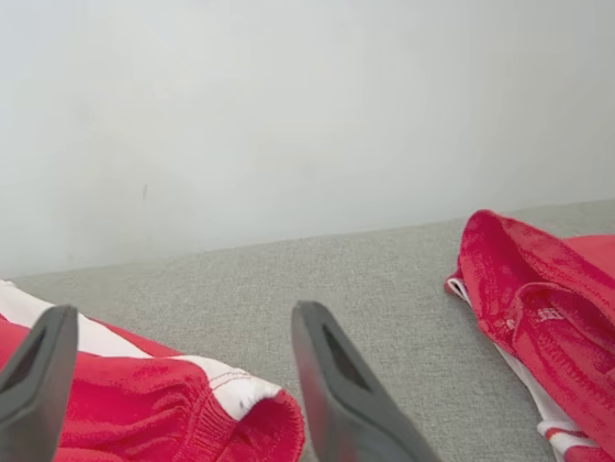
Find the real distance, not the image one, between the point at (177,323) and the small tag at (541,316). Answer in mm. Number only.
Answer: 202
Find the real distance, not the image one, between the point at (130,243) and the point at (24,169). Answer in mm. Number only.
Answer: 146
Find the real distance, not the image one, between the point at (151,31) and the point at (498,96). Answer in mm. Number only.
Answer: 332
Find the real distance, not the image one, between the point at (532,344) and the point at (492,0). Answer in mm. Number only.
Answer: 376
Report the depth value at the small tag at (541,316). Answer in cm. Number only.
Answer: 25.2
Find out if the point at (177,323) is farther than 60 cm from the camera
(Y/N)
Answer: N
